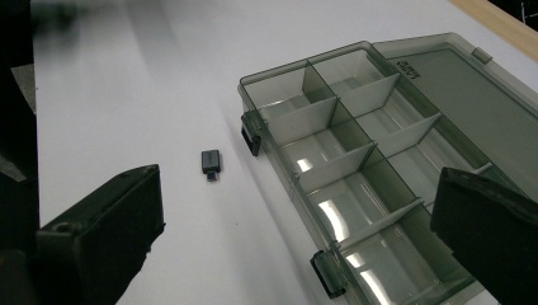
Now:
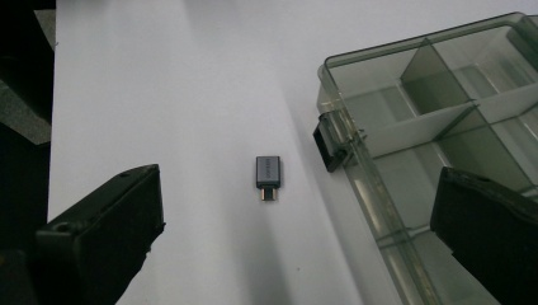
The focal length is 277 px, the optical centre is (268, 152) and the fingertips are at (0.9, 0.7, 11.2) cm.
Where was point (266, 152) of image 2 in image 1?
[209, 148]
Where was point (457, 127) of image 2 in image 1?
[336, 116]
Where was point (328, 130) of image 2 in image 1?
[246, 124]
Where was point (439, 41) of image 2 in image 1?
[316, 62]
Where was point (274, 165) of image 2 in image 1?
[215, 156]
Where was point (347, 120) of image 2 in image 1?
[256, 115]
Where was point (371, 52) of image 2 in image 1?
[272, 72]
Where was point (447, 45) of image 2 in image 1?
[322, 65]
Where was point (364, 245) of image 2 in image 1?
[283, 203]
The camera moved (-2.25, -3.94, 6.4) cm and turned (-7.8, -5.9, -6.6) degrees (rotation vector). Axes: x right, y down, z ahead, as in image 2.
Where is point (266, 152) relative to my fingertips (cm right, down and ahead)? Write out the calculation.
In image 1: (209, 148)
Lens distortion: small
Corrected for the turn = (209, 148) rotated by (7.8, 5.9, 6.6) degrees = (241, 105)
Disparity in y = 105 - 152 = -47 px
Pixels from centre = 105 - 152 = -47 px
Depth = (focal length * move down - pixels from centre * move ahead) / disparity = (277 * (-3.94) - (-47) * 6.4) / (-47) = (-1091.38 - (-300.8)) / (-47) = -790.58 / (-47) = 16.8 cm
Right of the camera = (x - centre x) * depth / focal length = (266 - 268) * 16.8 / 277 = -0.1 cm
Down from the camera = (y - centre y) * depth / focal length = (152 - 152) * 16.8 / 277 = 0.0 cm
Offset = (right, down, depth) - fingertips = (-0.1, 0.0, 16.8) - (0.9, 0.7, 11.2) = (-1.0, -0.7, 5.6) cm
If I closed now, would that point be between the fingertips? no
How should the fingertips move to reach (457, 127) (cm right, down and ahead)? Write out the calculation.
In image 1: (336, 116)
Lens distortion: small
Corrected for the turn = (336, 116) rotated by (7.8, 5.9, 6.6) degrees = (376, 85)
Disparity in x = 376 - 457 = -81 px
Pixels from centre = 376 - 268 = 108 px
Depth = (focal length * move right - pixels from centre * move ahead) / disparity = (277 * (-2.25) - 108 * 6.4) / (-81) = (-623.25 - 691.2) / (-81) = -1314.45 / (-81) = 16.2 cm
Right of the camera ~ 11.2 cm
Down from the camera ~ -1.5 cm
Offset = (right, down, depth) - fingertips = (11.2, -1.5, 16.2) - (0.9, 0.7, 11.2) = (10.3, -2.2, 5.0) cm
If I closed now, would that point be between the fingertips? no
